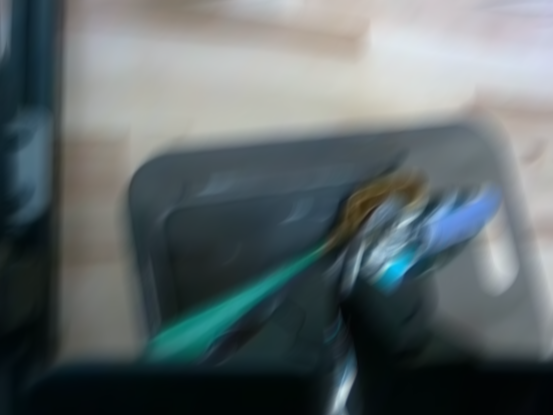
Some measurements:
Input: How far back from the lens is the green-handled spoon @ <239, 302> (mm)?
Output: 187 mm.
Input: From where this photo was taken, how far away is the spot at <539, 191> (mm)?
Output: 312 mm.
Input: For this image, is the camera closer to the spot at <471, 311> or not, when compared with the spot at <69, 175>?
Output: No.
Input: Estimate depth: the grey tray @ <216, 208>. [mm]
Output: 237 mm.
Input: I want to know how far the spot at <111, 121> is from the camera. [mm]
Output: 229 mm.
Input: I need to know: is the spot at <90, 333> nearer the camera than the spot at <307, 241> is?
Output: Yes.
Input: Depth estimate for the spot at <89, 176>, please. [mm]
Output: 222 mm.
